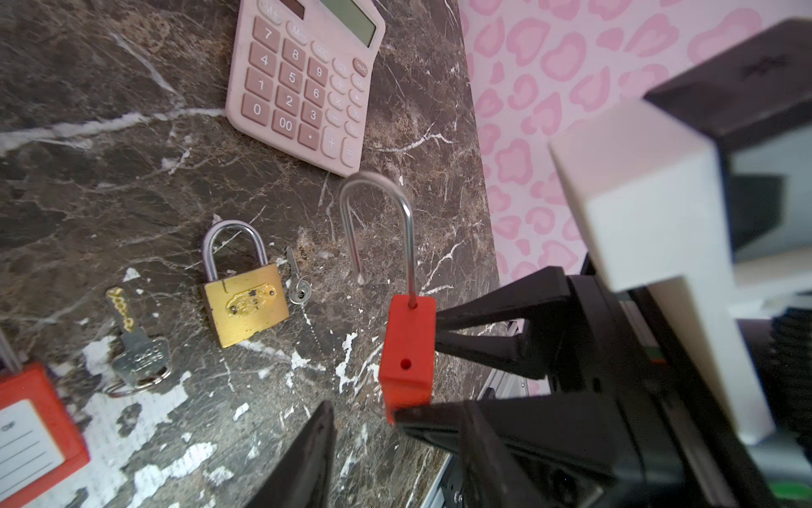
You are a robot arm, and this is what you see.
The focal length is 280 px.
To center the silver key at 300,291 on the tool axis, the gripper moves 7.5 cm to the left and 4.3 cm down.
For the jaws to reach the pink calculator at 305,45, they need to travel 6.6 cm to the left, 12.5 cm up and 20.9 cm forward.
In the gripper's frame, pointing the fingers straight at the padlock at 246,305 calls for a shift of 9.4 cm to the left and 2.3 cm down.
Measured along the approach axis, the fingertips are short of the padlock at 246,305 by 9.1 cm.
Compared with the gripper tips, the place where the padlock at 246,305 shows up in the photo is higher.
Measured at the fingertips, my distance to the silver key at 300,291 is 16.0 cm.
